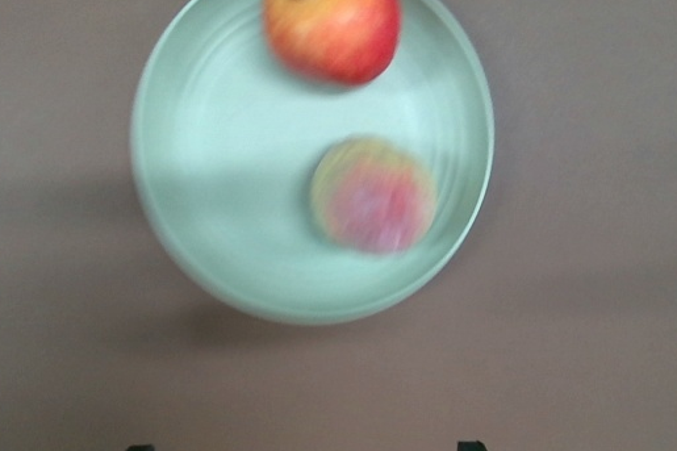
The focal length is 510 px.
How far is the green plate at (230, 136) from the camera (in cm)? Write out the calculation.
True size ≈ 22.7 cm
Edges: (133, 119), (489, 166)
Size in pixels = √((489 - 133)² + (166 - 119)²) = 359 px
Distance from the camera = focal length × true size / size in pixels = 510 × 22.7 / 359 = 32.2 cm
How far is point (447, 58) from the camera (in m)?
0.32
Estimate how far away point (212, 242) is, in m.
0.34
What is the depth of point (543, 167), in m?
0.35
